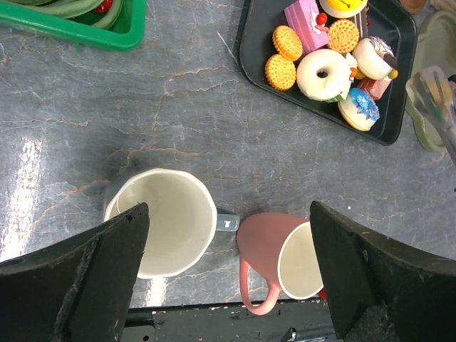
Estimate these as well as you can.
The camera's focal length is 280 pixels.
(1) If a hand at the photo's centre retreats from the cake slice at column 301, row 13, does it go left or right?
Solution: left
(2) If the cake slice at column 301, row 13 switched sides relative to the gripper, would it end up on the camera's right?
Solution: no
